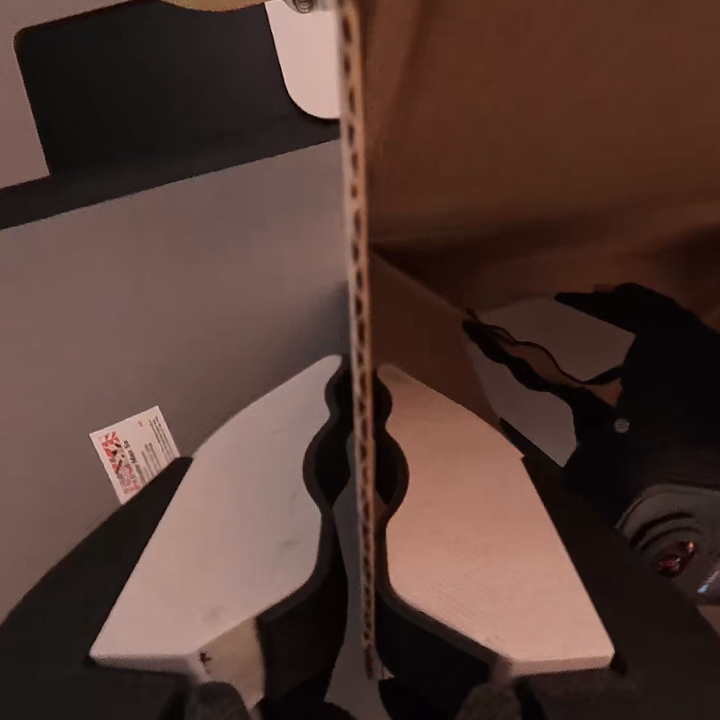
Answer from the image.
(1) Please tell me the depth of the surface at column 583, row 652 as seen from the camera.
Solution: 6.1 centimeters.
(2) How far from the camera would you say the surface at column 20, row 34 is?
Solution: 37.7 centimeters.
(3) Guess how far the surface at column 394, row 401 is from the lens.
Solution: 11.0 centimeters.
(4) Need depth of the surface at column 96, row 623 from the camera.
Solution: 6.6 centimeters.
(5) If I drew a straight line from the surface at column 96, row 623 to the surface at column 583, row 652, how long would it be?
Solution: 6.0 centimeters.
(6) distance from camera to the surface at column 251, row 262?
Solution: 37.2 centimeters.
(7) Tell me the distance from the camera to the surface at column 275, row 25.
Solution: 37.1 centimeters.
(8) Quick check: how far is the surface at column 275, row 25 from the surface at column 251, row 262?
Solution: 15.2 centimeters.
